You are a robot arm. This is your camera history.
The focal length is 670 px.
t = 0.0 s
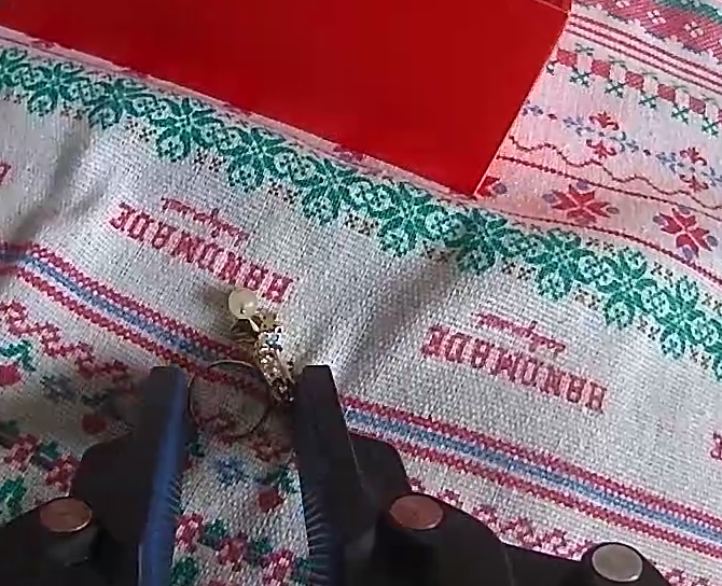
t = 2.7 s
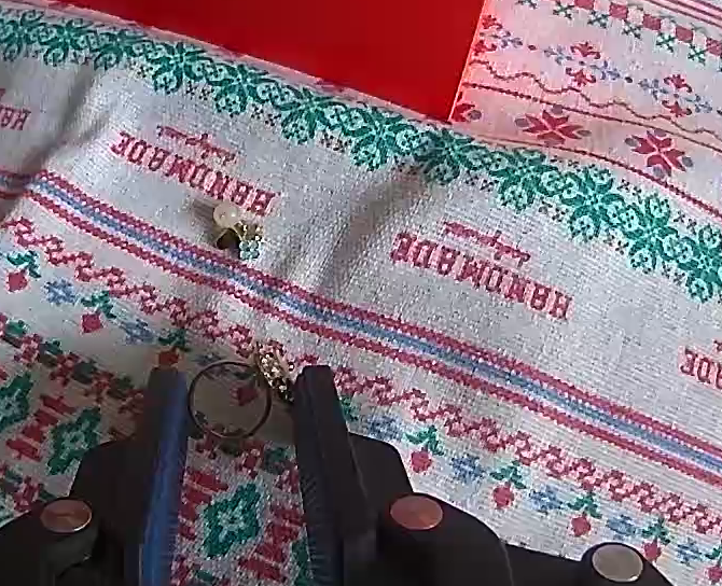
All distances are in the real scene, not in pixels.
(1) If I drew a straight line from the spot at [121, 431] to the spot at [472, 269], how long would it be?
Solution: ~3 inches
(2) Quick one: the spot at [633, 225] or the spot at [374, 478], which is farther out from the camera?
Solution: the spot at [633, 225]
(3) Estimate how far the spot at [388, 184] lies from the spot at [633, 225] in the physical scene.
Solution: ~2 inches
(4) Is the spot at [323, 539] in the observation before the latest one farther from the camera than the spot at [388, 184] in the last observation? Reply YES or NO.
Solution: NO
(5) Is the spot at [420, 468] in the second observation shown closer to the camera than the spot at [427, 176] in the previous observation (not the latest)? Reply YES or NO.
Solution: YES
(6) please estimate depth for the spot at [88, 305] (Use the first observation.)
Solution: ~5 inches
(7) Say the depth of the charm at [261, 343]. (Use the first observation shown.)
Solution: ~5 inches
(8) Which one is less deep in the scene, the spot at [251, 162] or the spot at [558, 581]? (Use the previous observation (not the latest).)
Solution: the spot at [558, 581]
